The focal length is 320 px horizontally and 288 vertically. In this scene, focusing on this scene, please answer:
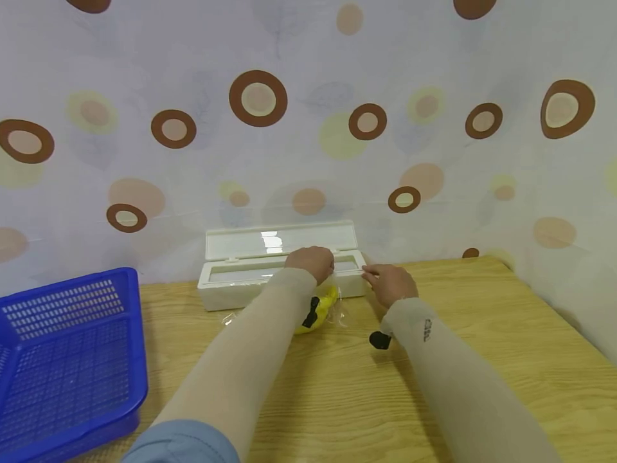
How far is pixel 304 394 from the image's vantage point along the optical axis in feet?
1.614

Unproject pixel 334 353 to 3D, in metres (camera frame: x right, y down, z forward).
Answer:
(0.046, 0.238, 0.558)

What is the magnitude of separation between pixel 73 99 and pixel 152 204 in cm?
22.3

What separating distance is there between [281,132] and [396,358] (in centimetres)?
50.0

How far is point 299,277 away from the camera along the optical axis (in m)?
0.479

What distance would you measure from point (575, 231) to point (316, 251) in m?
0.479

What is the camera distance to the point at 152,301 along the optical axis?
69.0 centimetres

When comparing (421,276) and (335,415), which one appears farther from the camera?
(421,276)

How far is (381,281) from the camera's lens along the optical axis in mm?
570

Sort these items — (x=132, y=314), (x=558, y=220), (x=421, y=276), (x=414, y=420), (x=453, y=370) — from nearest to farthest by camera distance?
1. (x=453, y=370)
2. (x=414, y=420)
3. (x=132, y=314)
4. (x=558, y=220)
5. (x=421, y=276)

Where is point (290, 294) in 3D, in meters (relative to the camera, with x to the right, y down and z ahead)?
(-0.025, 0.098, 0.443)

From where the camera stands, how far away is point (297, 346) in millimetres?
576

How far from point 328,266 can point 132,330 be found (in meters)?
0.328

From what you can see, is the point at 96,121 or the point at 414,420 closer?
the point at 414,420

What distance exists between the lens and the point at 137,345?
0.467 metres

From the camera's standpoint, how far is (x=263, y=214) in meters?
0.705

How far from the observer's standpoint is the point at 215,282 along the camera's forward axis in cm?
62.7

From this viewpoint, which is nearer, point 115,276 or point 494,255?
point 115,276

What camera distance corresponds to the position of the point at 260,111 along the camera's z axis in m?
0.578

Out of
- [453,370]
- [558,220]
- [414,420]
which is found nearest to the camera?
[453,370]

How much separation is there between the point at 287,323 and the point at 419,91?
0.510 metres

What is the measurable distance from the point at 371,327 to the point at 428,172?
376 millimetres

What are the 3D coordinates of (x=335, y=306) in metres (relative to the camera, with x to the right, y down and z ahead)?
(0.052, 0.160, 0.610)
